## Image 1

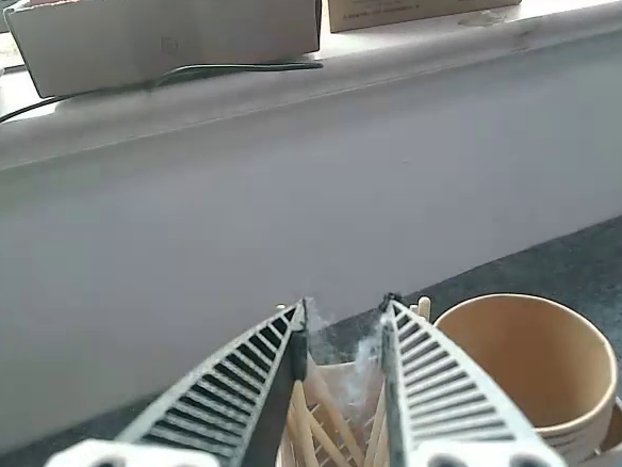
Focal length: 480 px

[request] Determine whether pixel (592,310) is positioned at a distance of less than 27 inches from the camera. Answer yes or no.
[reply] Yes.
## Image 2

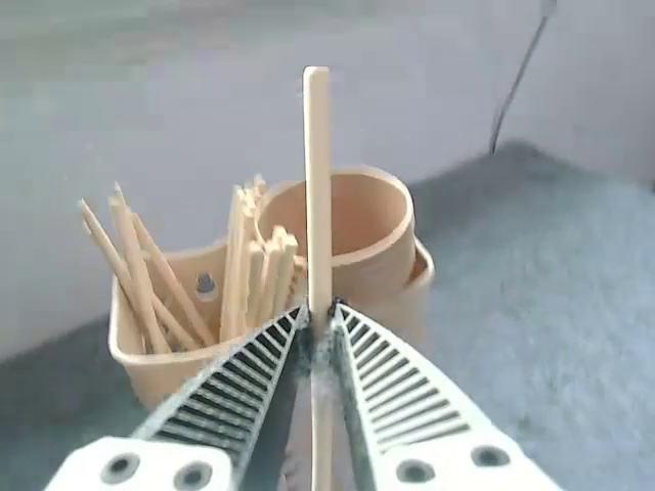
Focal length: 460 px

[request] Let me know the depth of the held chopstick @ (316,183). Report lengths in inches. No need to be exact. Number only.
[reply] 4
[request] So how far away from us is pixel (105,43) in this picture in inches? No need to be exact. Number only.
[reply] 14
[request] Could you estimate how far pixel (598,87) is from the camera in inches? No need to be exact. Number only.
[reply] 31
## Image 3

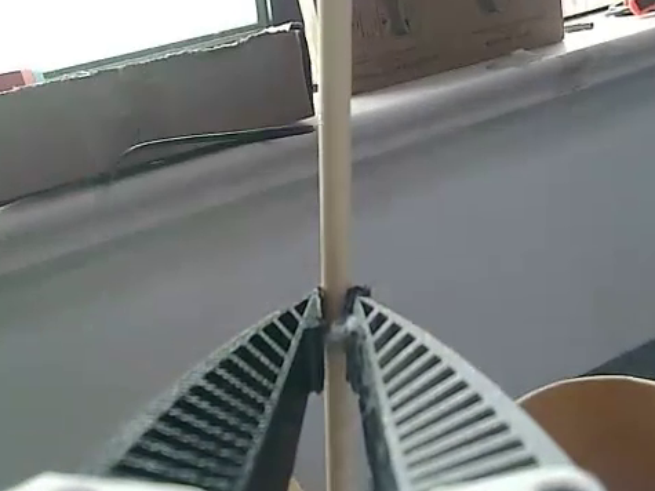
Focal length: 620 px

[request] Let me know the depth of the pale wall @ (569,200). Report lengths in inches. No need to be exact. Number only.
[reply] 18
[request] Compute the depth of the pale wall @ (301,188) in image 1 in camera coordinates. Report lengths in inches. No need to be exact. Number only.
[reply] 16
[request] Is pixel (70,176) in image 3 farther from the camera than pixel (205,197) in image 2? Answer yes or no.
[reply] No.
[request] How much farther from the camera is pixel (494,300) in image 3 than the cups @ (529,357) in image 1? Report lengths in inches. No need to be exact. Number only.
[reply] 9
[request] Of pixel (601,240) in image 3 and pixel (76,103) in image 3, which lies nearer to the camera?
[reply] pixel (76,103) in image 3
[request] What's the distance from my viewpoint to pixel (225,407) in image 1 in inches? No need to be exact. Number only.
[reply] 4
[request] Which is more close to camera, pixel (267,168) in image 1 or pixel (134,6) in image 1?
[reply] pixel (134,6) in image 1
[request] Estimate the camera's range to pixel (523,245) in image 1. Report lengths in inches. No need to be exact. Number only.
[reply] 22
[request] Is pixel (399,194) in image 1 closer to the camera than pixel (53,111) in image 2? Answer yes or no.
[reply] No.
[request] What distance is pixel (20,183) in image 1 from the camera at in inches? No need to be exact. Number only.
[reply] 13
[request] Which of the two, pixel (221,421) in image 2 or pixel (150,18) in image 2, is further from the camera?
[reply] pixel (150,18) in image 2
